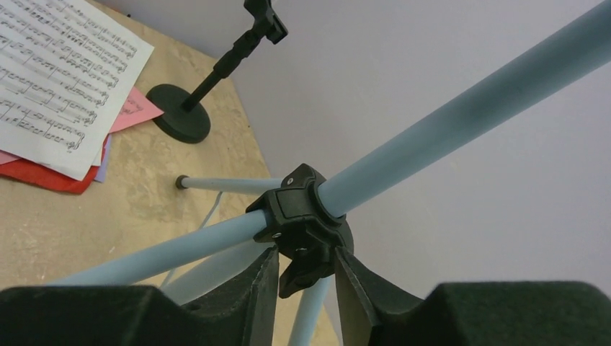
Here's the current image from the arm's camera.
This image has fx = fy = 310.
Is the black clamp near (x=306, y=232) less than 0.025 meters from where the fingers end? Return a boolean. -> true
